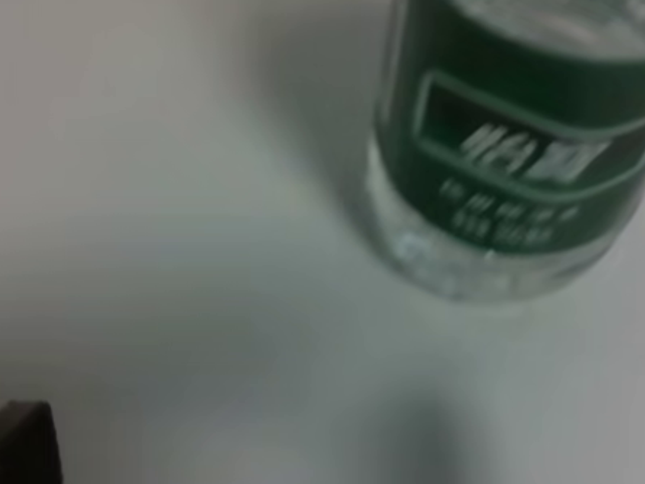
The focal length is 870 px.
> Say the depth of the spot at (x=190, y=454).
approximately 17.1 cm
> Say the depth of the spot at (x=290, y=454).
approximately 17.2 cm
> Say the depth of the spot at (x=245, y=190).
approximately 20.9 cm
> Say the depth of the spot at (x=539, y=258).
approximately 17.2 cm
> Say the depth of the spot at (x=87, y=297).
approximately 19.1 cm
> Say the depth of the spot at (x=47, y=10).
approximately 24.2 cm
